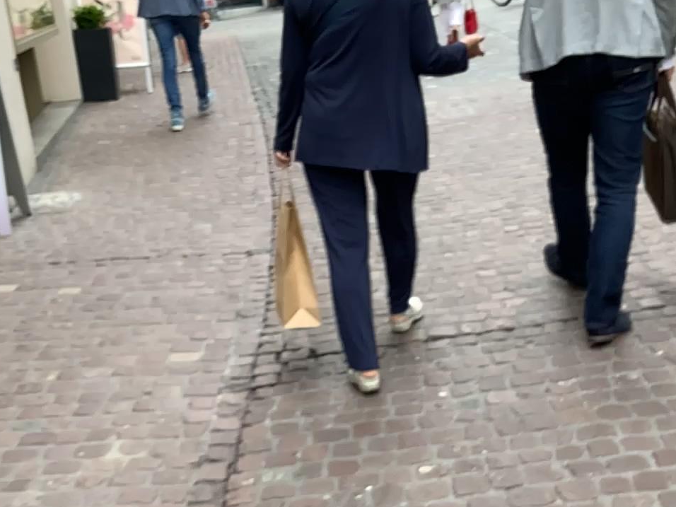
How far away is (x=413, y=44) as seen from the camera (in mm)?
3543

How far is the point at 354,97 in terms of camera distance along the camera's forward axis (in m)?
3.51

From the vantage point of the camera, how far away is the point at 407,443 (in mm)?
3231

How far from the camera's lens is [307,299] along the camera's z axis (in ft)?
14.6

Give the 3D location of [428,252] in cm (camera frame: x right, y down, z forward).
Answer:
(40, -1, 496)

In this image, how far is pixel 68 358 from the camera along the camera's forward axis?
4.23 m

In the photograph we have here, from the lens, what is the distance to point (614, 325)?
369 cm

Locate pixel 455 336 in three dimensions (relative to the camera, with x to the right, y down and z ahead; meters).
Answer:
(0.42, 0.29, 3.98)

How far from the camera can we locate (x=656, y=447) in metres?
2.94

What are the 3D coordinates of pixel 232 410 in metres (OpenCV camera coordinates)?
(-0.34, 0.51, 3.64)

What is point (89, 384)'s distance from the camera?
3953 mm

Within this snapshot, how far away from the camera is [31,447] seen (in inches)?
137
